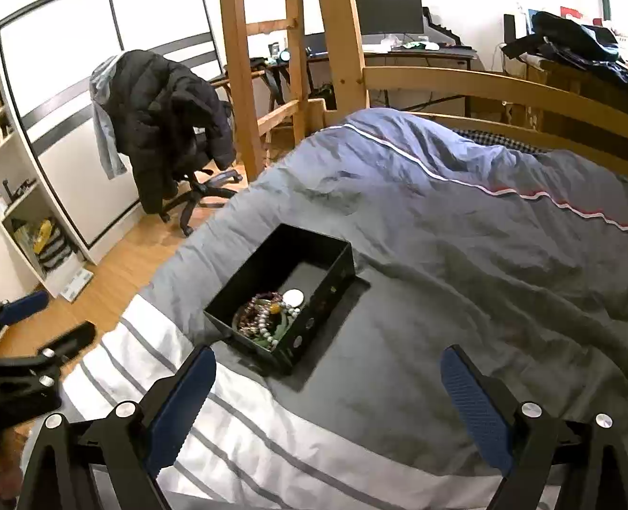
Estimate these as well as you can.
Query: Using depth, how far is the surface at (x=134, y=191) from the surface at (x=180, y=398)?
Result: About 229.1 centimeters.
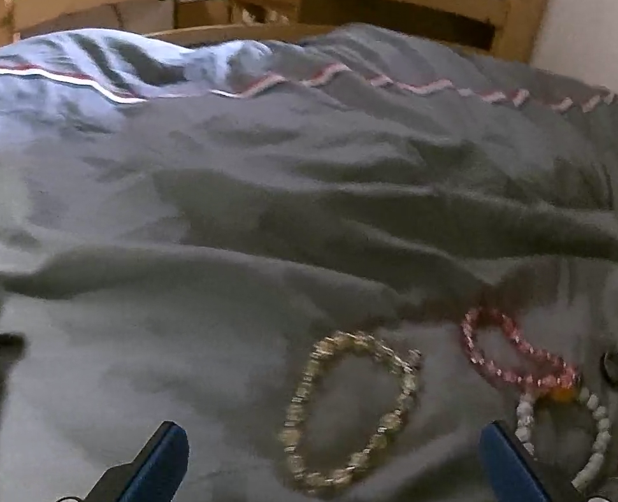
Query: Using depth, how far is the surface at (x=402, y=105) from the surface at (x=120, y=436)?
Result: About 32.8 centimeters.
